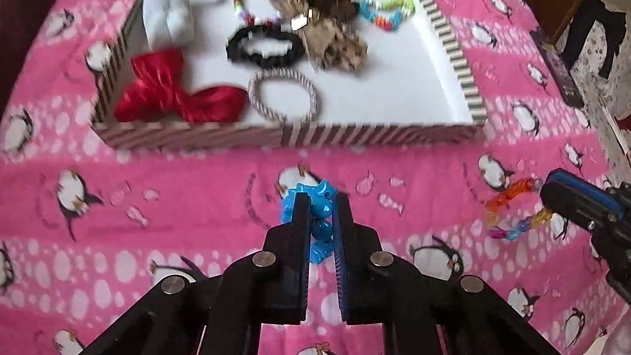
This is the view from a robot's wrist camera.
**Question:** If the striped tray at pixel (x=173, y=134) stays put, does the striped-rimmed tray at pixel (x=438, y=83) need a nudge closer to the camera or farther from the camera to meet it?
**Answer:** closer

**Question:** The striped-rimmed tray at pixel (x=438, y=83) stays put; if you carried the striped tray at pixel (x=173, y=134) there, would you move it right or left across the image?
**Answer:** right

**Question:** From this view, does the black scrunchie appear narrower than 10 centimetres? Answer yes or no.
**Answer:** Yes

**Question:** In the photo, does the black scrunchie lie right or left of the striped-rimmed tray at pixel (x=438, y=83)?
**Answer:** left

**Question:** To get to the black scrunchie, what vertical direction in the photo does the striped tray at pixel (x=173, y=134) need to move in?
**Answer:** up

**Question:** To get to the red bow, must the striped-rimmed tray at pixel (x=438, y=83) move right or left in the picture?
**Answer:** left

